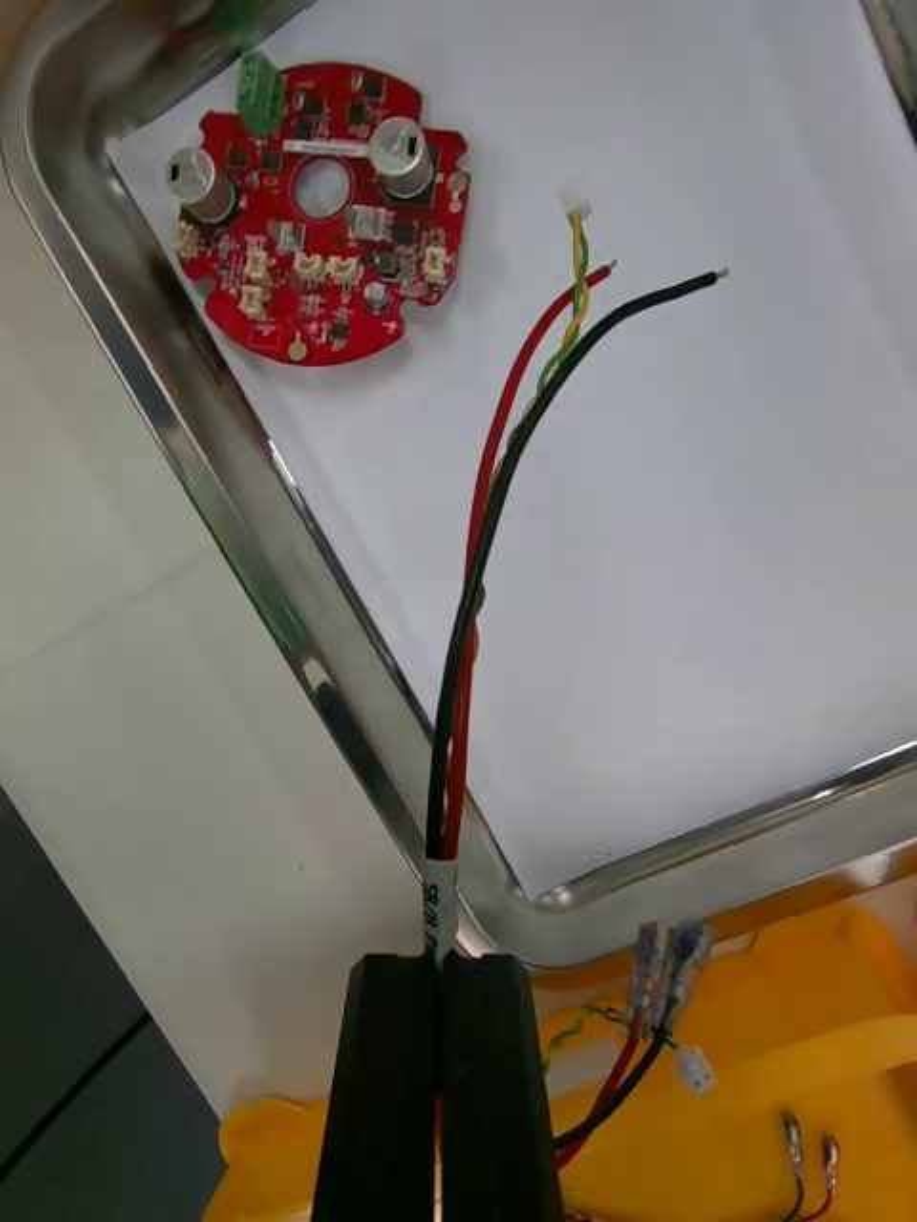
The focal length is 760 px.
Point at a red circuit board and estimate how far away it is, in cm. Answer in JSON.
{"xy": [321, 210], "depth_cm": 23.2}
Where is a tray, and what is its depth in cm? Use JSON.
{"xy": [258, 573], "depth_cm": 23.9}
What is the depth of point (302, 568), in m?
0.249
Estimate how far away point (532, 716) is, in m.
0.267
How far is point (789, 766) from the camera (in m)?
0.258
